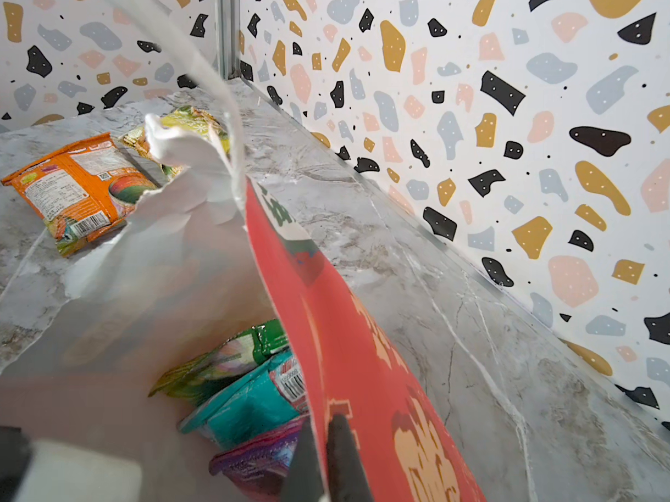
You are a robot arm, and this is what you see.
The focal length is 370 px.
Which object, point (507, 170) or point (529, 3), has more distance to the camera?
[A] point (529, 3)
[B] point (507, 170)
[B] point (507, 170)
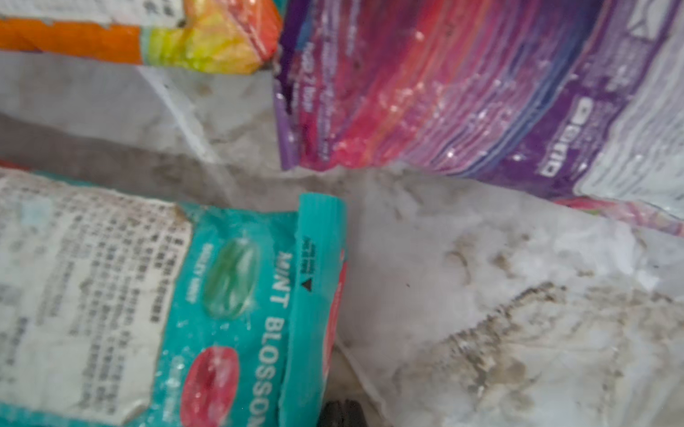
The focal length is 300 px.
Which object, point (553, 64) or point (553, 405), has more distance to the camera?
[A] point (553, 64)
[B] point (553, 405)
[B] point (553, 405)
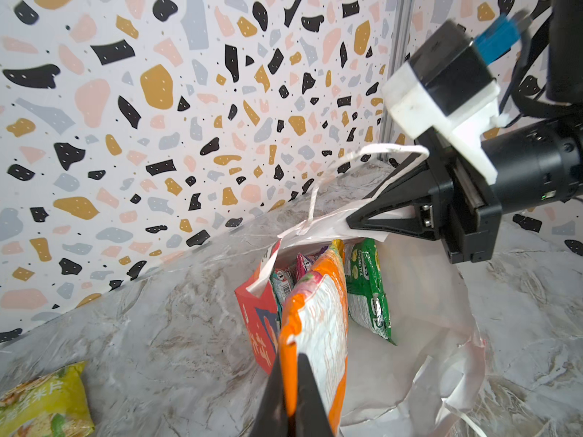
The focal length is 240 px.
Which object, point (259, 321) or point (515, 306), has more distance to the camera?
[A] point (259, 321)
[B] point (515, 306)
[B] point (515, 306)
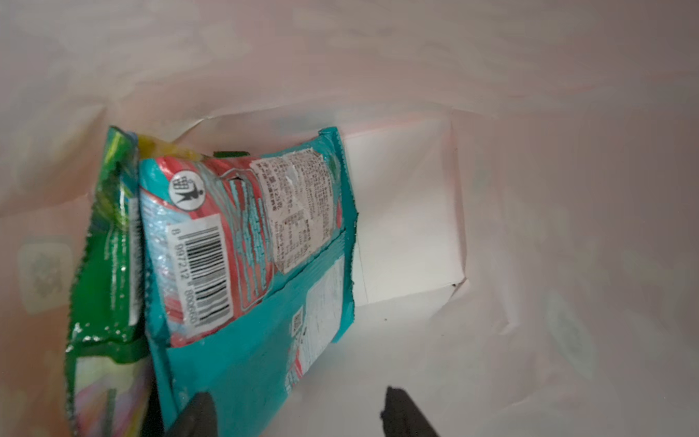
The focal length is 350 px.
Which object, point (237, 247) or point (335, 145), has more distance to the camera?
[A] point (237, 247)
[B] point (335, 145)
[B] point (335, 145)
